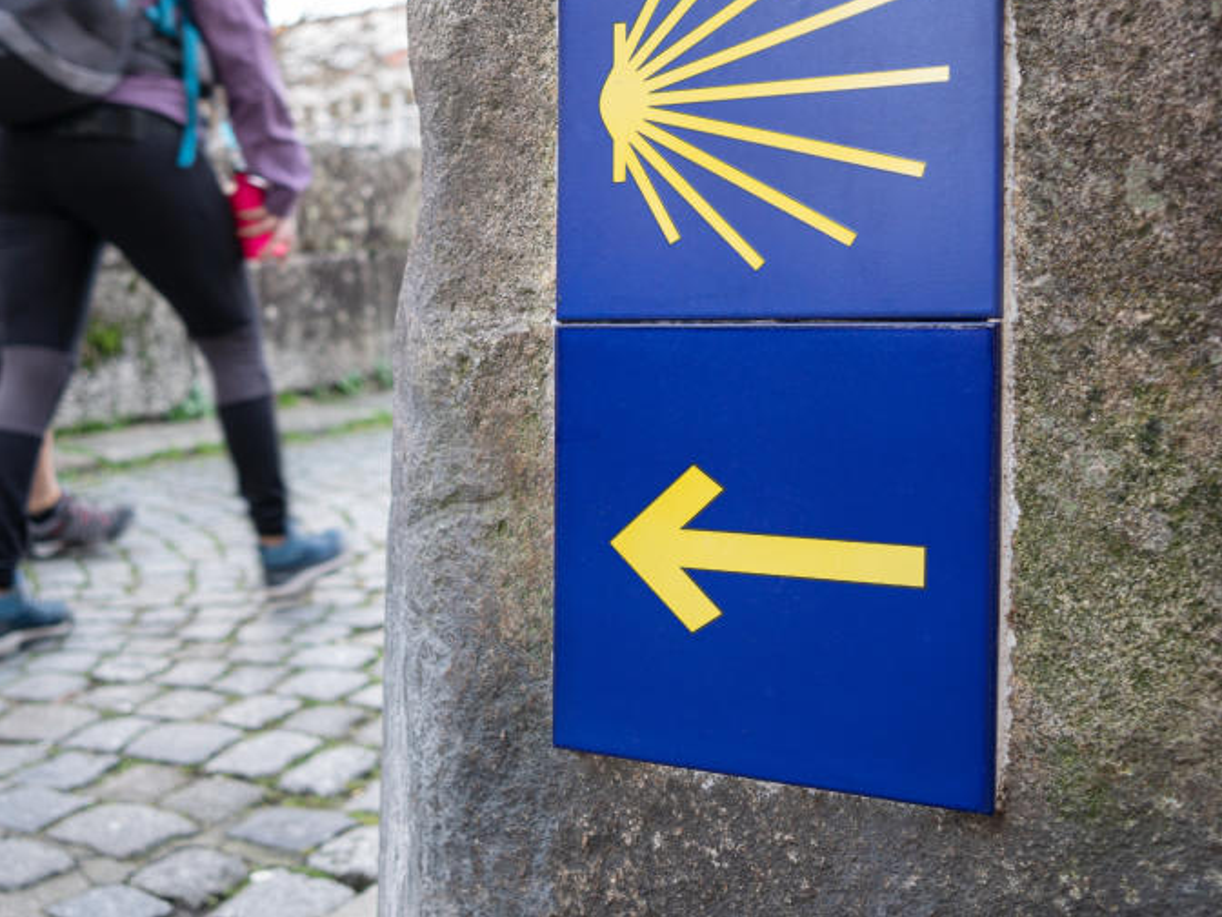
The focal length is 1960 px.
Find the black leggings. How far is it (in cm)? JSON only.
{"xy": [57, 304], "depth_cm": 361.5}
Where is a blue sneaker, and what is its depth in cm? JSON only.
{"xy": [11, 623], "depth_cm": 364.3}
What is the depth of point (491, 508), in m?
2.262
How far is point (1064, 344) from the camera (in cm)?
205.6
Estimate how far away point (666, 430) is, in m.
2.190
